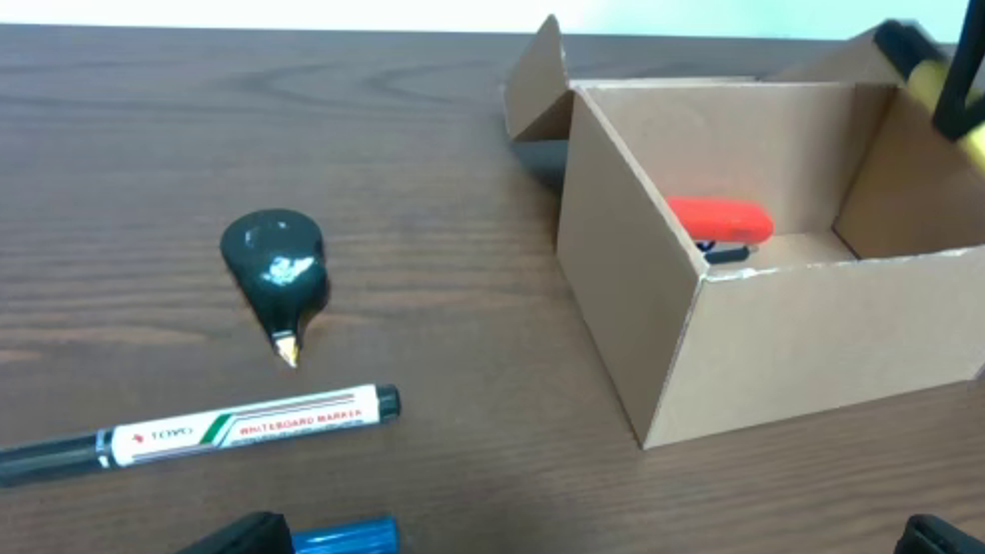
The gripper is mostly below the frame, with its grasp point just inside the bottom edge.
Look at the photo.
Query: Could you tell me how far to the left or right the box seen at [874, 307] is from the fingers?
Result: The side offset from the fingertips to the box seen at [874, 307] works out to 11.1 cm right.
Query: How far forward along the tool axis does the box seen at [874, 307] sit relative to the gripper's fingertips?
Result: In the pointing direction, the distance still to close between the jaws and the box seen at [874, 307] is 15.8 cm.
